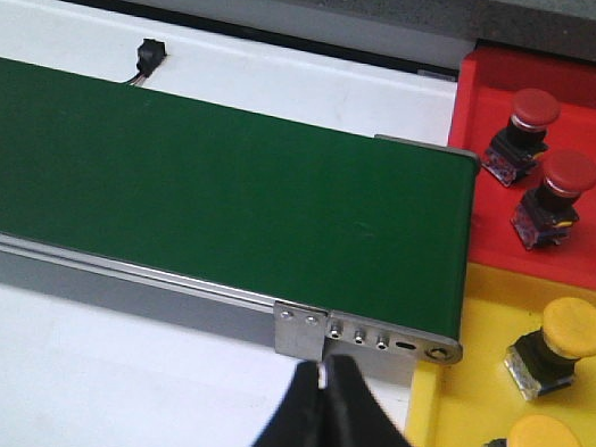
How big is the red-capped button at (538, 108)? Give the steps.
True span ~ 3.4 cm
Edges: (513, 108), (559, 108)
Apparent span = 559 - 513 = 46 px
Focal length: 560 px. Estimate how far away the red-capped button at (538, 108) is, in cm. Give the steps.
Depth = focal length * true span / apparent span = 560 * 3.4 / 46 = 41.4 cm
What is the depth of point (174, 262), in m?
0.341
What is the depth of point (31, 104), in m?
0.411
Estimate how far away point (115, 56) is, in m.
0.554
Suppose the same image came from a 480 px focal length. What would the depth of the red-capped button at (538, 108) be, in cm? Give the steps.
Depth = focal length * true span / apparent span = 480 * 3.4 / 46 = 35.5 cm
